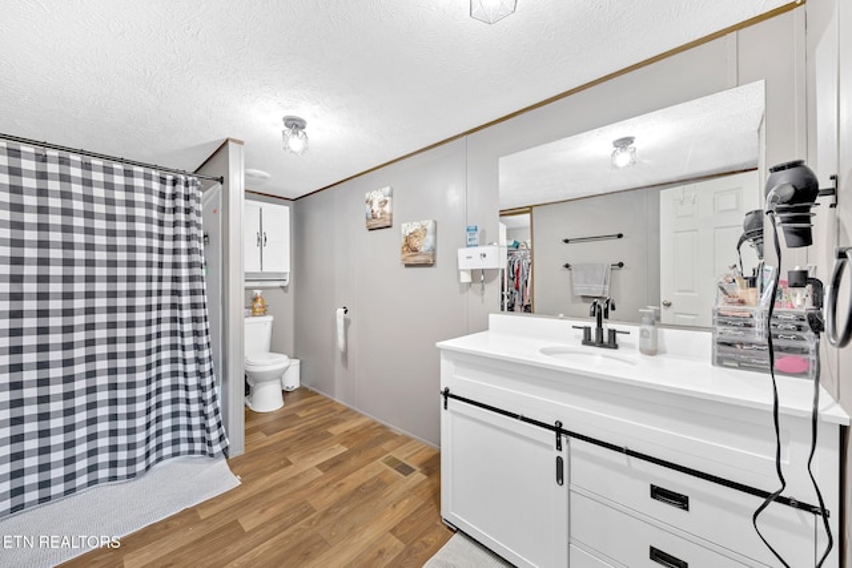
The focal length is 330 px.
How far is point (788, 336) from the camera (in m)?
1.107
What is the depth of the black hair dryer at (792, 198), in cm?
80.9
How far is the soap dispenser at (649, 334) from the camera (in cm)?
139.4
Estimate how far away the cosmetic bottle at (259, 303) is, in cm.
343.8
